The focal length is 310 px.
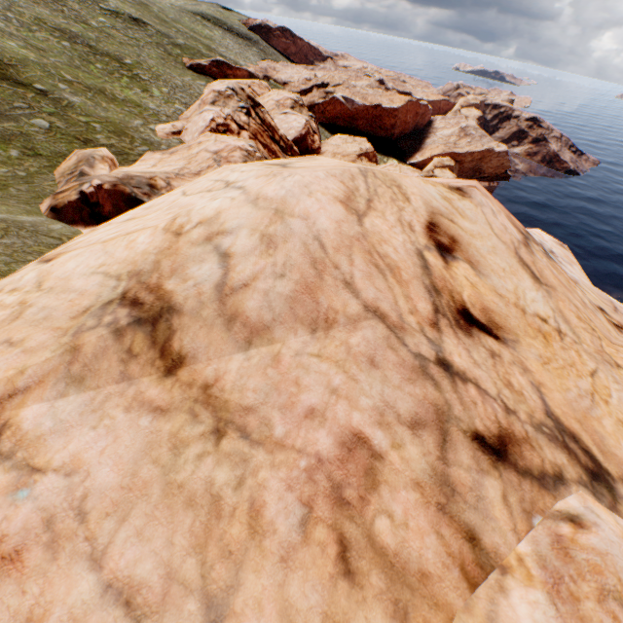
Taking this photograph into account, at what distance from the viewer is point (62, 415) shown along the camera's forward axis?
308cm

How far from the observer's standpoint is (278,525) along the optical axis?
253 cm

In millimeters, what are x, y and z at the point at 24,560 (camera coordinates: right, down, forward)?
(-2207, 1915, 2398)

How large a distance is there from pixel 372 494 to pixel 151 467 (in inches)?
78.4

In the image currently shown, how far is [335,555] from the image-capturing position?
249 cm

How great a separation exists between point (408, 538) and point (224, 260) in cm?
348

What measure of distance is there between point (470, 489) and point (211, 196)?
554cm

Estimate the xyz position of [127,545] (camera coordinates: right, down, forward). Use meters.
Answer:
(-1.45, 1.84, 2.45)

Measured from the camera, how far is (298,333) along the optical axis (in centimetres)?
365

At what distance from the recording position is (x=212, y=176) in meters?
7.13

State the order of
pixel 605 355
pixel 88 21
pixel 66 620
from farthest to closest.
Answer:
1. pixel 88 21
2. pixel 605 355
3. pixel 66 620

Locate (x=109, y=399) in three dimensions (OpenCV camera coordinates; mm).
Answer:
(-2061, 899, 3178)

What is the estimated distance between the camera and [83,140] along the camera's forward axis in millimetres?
28609

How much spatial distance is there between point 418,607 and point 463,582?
0.46 m

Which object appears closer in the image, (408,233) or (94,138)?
(408,233)

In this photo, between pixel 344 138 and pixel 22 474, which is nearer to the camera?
pixel 22 474

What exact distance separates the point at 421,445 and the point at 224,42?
99.8m

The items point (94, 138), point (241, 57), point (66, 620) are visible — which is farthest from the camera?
point (241, 57)

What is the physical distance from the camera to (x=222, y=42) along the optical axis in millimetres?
74250

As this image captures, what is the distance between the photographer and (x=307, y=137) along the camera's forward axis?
1913 inches

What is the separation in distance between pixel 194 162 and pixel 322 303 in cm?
3061

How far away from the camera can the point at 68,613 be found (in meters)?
2.22

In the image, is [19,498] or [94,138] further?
[94,138]
